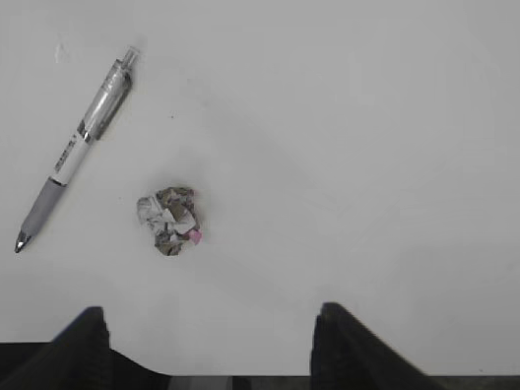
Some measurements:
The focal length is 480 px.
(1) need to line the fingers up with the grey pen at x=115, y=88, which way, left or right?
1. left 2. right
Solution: 1.
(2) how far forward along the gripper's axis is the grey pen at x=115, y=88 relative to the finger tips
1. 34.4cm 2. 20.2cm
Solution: 2.
